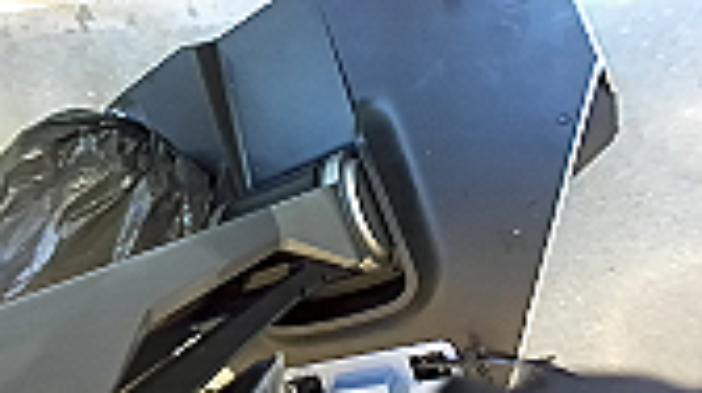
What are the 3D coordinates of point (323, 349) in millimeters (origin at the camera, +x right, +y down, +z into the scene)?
(-32, 185, 457)

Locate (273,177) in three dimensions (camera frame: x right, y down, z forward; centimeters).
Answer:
(-10.7, -2.7, 53.3)

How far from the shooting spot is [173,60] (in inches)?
22.76

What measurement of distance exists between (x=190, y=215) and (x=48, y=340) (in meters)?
0.26

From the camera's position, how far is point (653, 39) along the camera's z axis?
56.2 cm

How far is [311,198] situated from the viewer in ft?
1.04

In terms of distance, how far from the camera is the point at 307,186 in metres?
0.37

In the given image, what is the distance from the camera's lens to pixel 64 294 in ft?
0.46

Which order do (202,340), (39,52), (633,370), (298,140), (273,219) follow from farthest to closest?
(39,52) → (633,370) → (298,140) → (273,219) → (202,340)

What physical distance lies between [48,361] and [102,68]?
1150 mm

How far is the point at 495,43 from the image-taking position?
380 mm

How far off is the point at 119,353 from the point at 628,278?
0.73m

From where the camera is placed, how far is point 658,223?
0.59 m

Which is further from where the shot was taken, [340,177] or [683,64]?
[683,64]

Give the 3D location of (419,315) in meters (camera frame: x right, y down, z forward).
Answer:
(0.074, 0.126, 0.401)

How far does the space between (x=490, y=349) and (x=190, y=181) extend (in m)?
0.35

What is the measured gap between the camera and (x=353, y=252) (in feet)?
1.10

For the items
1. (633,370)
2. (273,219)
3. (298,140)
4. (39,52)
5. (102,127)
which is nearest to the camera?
(273,219)

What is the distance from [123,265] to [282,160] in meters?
0.37

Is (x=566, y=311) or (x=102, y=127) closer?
(x=102, y=127)

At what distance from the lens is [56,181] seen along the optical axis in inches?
12.70

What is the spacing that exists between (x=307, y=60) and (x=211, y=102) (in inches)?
6.49

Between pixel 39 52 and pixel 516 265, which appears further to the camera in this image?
pixel 39 52
